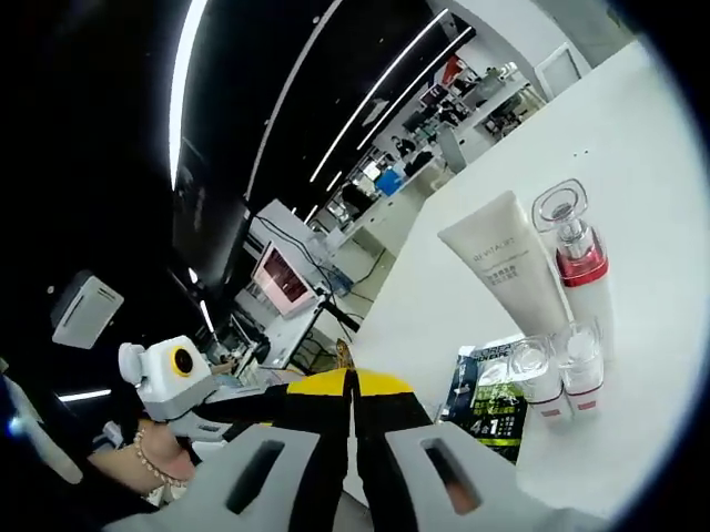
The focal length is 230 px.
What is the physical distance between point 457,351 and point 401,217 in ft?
8.607

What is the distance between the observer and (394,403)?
0.240ft

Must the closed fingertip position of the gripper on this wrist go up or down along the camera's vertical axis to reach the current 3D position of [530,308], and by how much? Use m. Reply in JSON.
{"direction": "up", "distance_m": 0.025}

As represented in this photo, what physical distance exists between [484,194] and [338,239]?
3.394 meters

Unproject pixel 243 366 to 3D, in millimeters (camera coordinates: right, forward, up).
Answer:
(-699, 1306, -642)

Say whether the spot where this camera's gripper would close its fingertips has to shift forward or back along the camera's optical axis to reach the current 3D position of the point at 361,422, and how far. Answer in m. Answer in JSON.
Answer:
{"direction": "back", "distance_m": 0.064}

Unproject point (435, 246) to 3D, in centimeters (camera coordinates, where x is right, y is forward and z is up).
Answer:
(24.3, 64.9, 6.0)

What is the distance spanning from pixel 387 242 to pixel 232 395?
3.067m

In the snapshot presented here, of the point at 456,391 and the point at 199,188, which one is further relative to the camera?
the point at 199,188

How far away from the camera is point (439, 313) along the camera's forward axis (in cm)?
41.2

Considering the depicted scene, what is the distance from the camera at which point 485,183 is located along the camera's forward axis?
0.630 meters

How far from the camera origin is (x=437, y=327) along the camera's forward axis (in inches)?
15.23

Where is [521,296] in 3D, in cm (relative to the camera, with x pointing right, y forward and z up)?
(11.8, 13.1, -2.0)

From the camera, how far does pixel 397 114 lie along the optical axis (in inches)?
187.57

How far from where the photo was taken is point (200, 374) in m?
0.170

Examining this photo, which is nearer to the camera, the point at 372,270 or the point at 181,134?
the point at 181,134

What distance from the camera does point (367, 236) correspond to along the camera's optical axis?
12.915 feet

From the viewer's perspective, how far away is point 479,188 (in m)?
0.636

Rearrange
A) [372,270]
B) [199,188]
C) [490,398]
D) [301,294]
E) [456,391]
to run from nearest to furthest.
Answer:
[490,398], [456,391], [199,188], [301,294], [372,270]

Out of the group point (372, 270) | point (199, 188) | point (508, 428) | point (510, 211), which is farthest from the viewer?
point (372, 270)

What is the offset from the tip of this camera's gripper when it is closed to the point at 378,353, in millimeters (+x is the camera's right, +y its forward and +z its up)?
(48, 362, -133)

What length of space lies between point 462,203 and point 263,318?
5.042m

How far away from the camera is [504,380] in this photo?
0.196 metres

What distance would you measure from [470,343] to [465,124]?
276.5 cm

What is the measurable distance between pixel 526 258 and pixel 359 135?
19.674 feet

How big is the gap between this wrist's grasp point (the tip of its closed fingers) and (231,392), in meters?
0.155
